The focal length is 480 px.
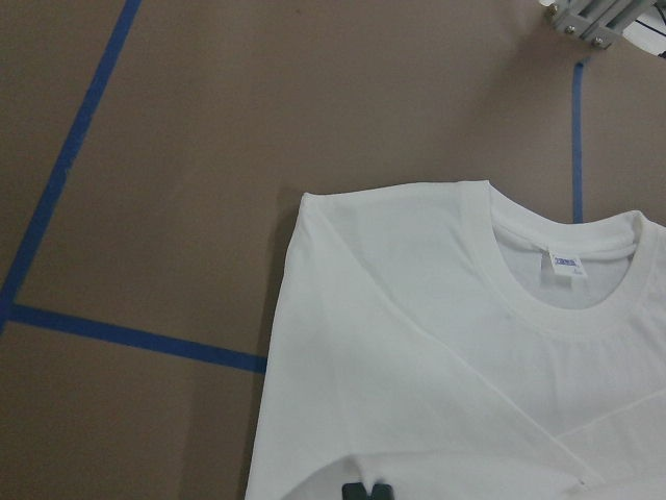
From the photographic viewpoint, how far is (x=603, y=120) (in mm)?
468

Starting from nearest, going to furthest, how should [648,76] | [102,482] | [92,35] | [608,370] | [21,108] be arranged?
1. [102,482]
2. [21,108]
3. [92,35]
4. [608,370]
5. [648,76]

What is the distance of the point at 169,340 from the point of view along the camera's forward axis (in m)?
0.299

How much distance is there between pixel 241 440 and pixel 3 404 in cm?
13.3

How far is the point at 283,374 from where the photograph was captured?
1.006 feet

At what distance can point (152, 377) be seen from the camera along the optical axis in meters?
0.290

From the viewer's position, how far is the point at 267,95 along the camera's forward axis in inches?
14.71

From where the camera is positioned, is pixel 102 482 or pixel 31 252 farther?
pixel 31 252

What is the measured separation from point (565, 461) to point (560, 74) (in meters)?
0.352

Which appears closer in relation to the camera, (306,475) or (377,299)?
(306,475)

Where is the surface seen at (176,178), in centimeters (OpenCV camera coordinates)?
(-10.8, -5.1, 33.3)

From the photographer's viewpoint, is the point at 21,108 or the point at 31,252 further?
the point at 21,108

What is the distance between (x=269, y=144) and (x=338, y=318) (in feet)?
0.460

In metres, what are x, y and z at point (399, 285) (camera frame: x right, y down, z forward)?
(0.047, 0.024, 0.344)

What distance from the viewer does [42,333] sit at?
0.922ft

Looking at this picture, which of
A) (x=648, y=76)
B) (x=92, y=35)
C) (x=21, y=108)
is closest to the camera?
(x=21, y=108)

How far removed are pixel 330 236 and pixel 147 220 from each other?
0.123m

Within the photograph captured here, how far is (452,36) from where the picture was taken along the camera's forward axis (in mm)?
446

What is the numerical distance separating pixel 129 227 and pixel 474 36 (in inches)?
13.85

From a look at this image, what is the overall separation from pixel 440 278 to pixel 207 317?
6.54 inches

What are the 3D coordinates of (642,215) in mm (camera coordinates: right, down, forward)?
(276, -34, 431)

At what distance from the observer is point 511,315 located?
0.362m

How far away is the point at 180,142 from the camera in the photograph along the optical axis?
0.342 meters
